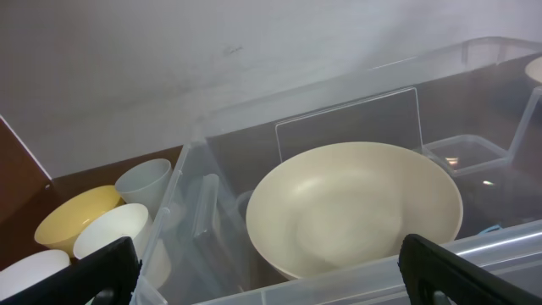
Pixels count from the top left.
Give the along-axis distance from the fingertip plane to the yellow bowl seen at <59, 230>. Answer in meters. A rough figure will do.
0.24
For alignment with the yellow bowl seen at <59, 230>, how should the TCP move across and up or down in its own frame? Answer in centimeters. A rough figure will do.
31 to the left, 21 down
